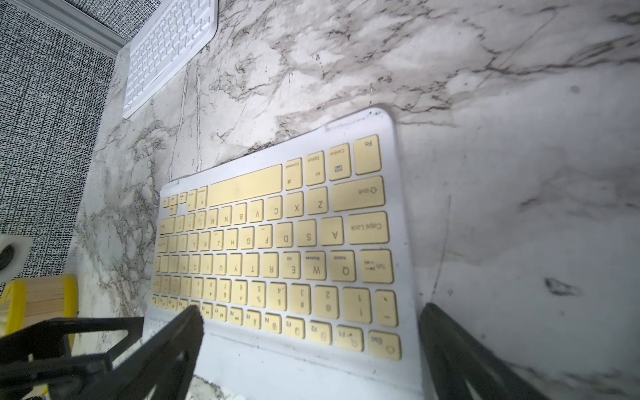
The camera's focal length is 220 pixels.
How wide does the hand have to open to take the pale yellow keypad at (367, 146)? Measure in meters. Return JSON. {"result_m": 0.013}
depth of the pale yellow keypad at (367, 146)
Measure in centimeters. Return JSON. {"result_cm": 12.0}
